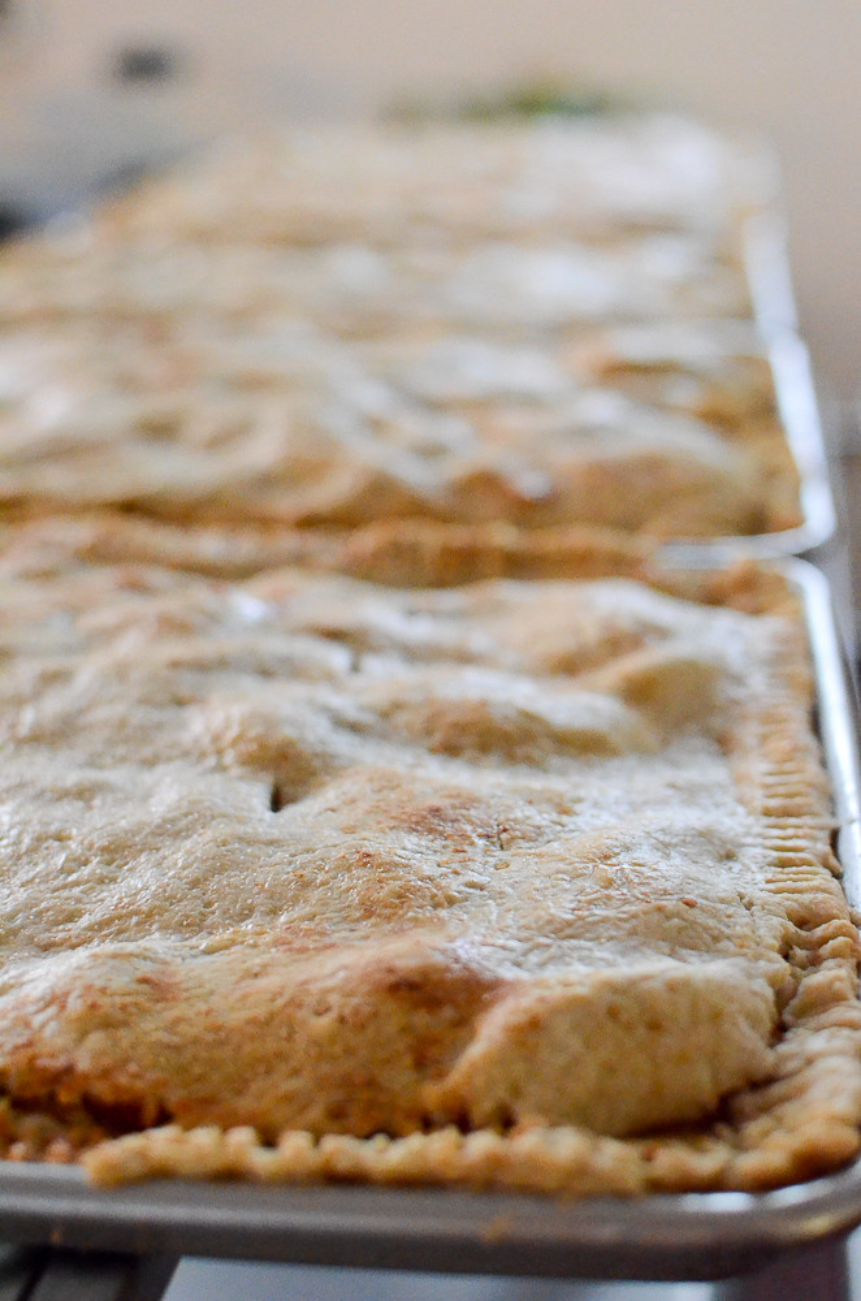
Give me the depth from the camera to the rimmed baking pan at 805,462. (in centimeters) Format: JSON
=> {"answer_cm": 85}
